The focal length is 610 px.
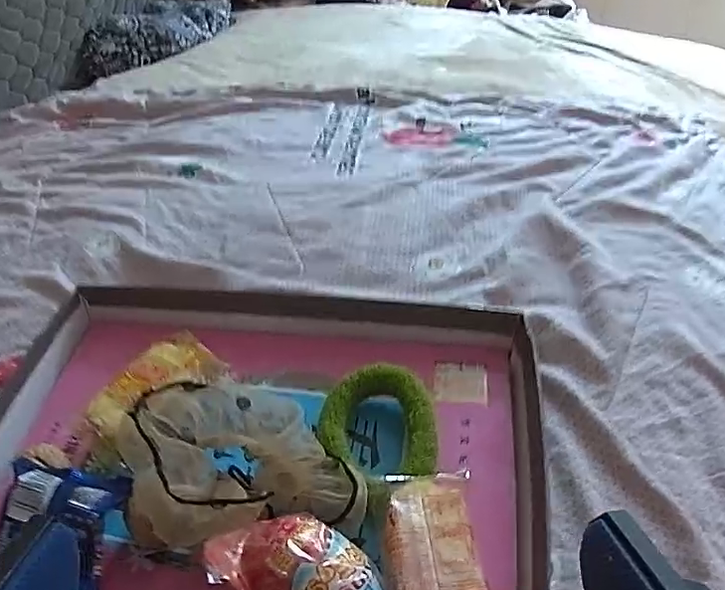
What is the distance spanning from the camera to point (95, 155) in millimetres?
631

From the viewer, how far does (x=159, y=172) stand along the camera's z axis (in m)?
0.58

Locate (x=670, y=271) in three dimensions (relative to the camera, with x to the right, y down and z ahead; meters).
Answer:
(0.245, -0.022, 0.443)

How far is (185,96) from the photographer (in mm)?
786

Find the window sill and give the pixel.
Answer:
[671,4]

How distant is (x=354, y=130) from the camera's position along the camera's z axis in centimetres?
66.3

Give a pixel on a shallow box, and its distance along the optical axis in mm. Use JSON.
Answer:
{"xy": [530, 493], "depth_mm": 280}

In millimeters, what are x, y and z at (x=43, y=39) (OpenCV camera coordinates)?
(-572, -479, 937)

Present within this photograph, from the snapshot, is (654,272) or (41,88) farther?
(41,88)

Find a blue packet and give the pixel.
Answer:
(70, 512)

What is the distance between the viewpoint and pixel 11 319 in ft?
1.34

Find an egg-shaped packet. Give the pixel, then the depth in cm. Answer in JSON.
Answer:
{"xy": [309, 583], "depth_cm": 20.7}

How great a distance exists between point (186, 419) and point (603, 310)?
0.928 ft

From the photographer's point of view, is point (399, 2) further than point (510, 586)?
Yes

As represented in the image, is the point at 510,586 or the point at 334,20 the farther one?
the point at 334,20

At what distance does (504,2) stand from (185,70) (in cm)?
164.1

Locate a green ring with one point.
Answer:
[379,413]

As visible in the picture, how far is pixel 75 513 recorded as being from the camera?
24.6 centimetres

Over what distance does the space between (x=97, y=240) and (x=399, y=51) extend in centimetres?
74.4

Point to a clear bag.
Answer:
[220, 454]

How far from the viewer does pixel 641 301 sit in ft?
1.34

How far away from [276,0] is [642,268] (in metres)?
1.42

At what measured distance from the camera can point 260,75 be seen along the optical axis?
0.93 metres
